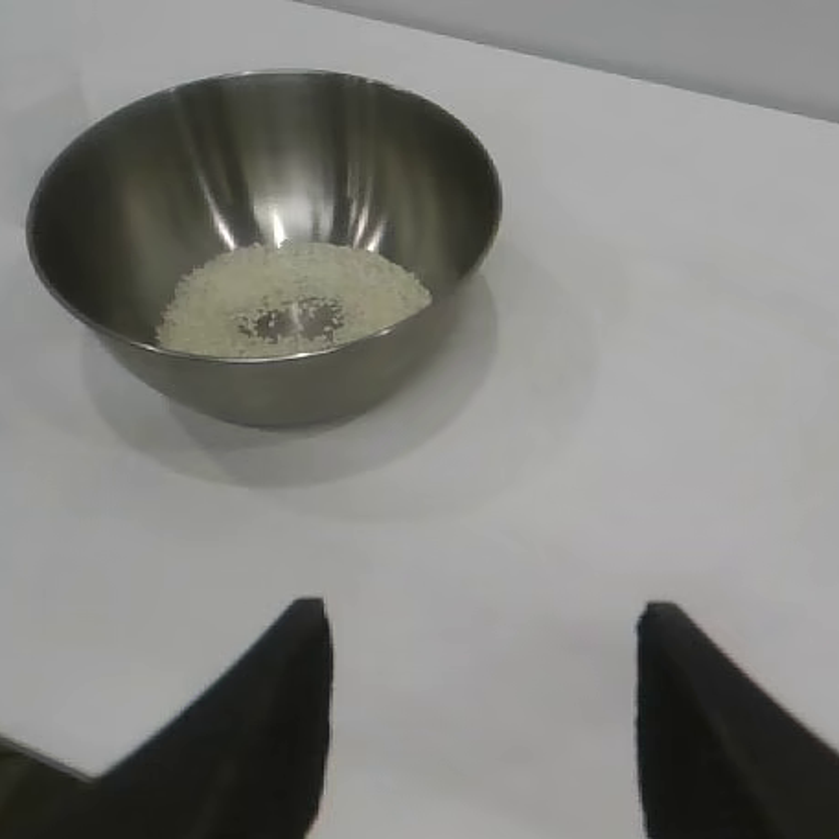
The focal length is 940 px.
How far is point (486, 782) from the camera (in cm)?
36.1
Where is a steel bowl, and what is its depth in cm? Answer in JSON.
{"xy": [273, 157], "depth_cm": 53.5}
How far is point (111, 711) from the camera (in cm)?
37.8
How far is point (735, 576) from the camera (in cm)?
42.3
